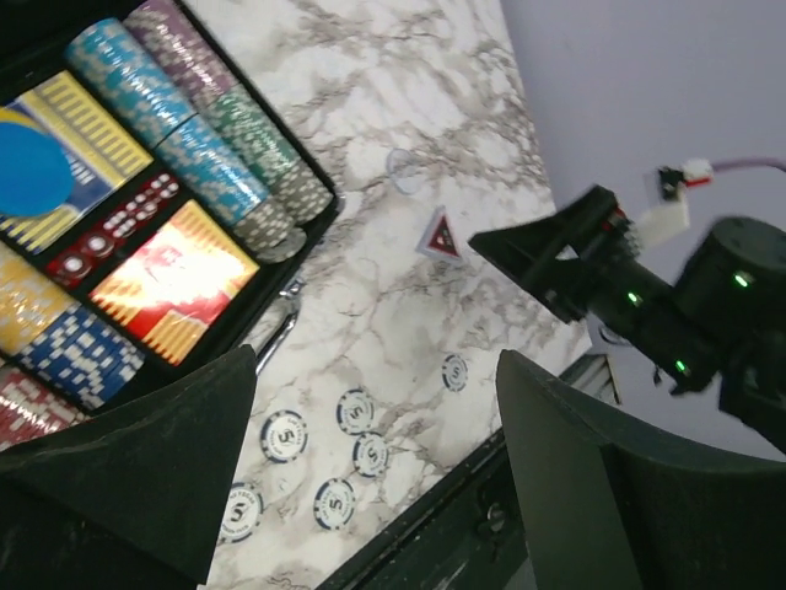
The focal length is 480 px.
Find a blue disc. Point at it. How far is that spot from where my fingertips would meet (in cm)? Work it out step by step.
Where the fingertips would meet: pixel (375, 361), depth: about 14.9 cm
Blue disc: pixel (30, 173), depth: about 25.1 cm
Ahead = object depth - fingertip depth = 25.1 - 14.9 = 10.2 cm
Right of the fingertips: about -18.7 cm
Down from the fingertips: about -8.6 cm
Distance = sqrt(ahead^2 + right^2 + down^2) = sqrt(10.2^2 + (-18.7)^2 + (-8.6)^2) = 23.0 cm
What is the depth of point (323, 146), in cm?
44.8
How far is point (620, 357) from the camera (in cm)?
79.8
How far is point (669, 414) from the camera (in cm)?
77.0
